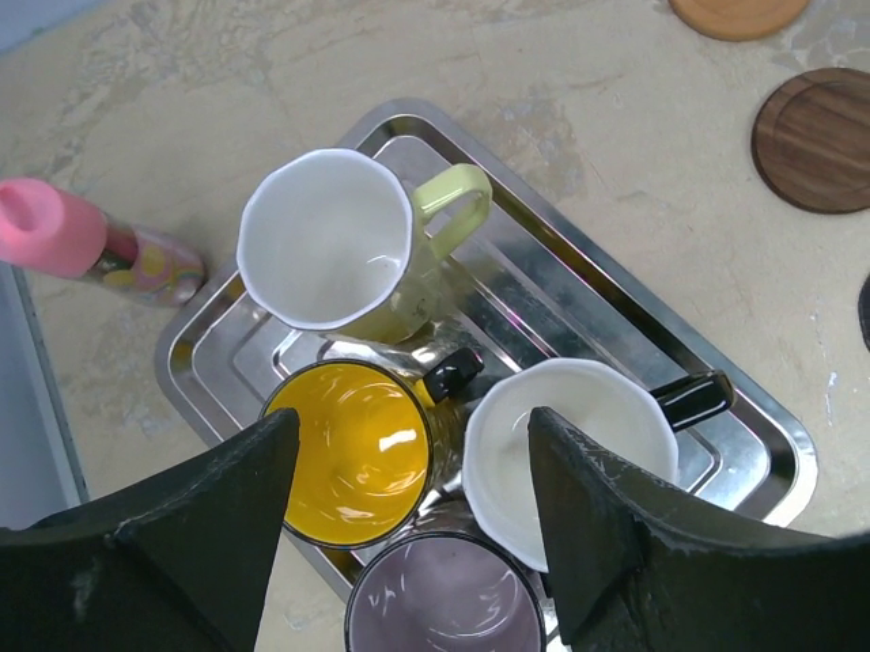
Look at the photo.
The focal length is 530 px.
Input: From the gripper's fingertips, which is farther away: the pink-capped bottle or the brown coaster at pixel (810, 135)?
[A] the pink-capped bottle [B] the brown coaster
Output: B
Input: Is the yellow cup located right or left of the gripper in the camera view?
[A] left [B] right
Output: A
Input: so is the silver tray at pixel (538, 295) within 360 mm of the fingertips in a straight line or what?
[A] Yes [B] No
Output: A
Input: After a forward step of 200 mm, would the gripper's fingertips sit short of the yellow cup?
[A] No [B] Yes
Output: A
